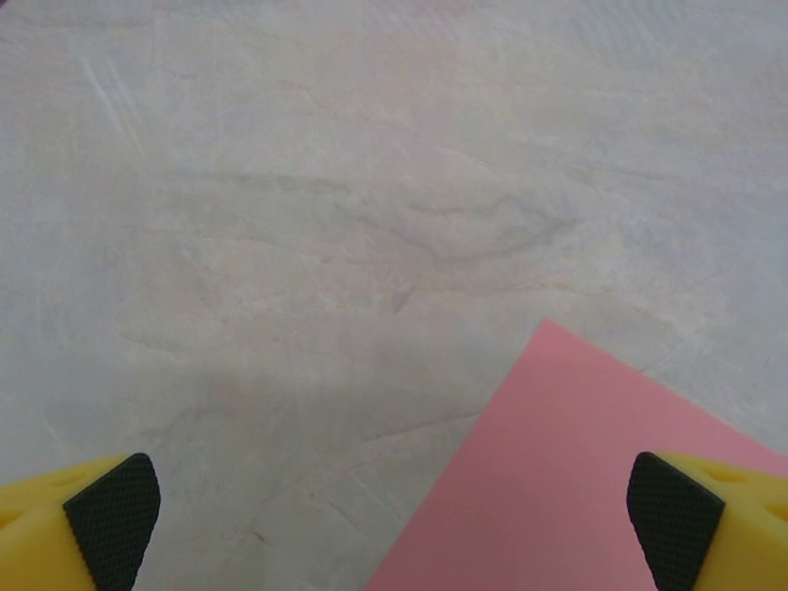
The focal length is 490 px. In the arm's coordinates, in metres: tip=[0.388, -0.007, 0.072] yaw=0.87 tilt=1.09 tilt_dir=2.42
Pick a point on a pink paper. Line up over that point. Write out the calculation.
Pink paper: at (523, 514)
Spot straight below the gripper: (382, 533)
Error right in the image ≈ 0.041 m
Error up in the image ≈ 0.004 m
Image right, in the arm's axes = (cos(yaw), sin(yaw)) = (cos(0.87), sin(0.87)) = (0.645, 0.764)
Image up, in the arm's axes = (-sin(yaw), cos(yaw)) = (-0.764, 0.645)
Move = error right * image right + error up * image up = 0.041 * (0.645, 0.764) + 0.004 * (-0.764, 0.645) = (0.023, 0.034) m
New position = tip + move = (0.388, -0.007) + (0.023, 0.034) = (0.411, 0.027) m
Length of the move = sqrt(0.023^2 + 0.034^2) = 0.041 m
Lined up before the move (within 0.02 m)? 0.041 >= 0.02, so no
